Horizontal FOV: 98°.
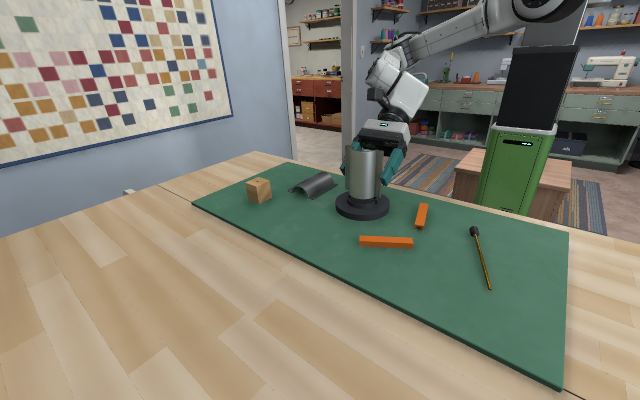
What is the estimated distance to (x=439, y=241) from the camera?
19.34 inches

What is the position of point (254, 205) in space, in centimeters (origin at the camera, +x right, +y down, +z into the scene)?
(-14.9, 1.3, 64.0)

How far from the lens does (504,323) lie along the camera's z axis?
34.1 cm

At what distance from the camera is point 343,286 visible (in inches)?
16.51

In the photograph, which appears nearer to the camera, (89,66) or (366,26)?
(89,66)

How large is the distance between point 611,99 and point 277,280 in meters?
3.681

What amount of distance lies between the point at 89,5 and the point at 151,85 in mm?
385

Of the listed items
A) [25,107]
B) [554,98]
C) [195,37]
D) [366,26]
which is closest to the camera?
[554,98]

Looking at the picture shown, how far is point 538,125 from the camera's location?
38.35 inches

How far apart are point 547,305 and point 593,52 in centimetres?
406.6

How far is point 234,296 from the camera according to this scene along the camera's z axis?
41.1 cm

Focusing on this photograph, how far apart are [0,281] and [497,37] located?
4519 millimetres

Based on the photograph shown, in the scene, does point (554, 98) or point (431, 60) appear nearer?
point (554, 98)

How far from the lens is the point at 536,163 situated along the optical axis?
101.1cm

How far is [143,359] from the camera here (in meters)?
0.331

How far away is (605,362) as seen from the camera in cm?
30.4

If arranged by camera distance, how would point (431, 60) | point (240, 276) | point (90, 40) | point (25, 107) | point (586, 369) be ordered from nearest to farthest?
1. point (586, 369)
2. point (240, 276)
3. point (25, 107)
4. point (90, 40)
5. point (431, 60)

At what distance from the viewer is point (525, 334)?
12.89 inches

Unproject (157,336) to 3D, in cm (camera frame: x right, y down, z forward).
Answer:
(-20.7, 17.4, 35.7)

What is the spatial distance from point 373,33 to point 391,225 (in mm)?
3184

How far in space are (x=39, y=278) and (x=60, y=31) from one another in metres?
1.306

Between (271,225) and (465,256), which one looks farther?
(271,225)

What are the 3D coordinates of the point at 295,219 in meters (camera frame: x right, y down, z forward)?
(-0.050, 0.040, 0.578)
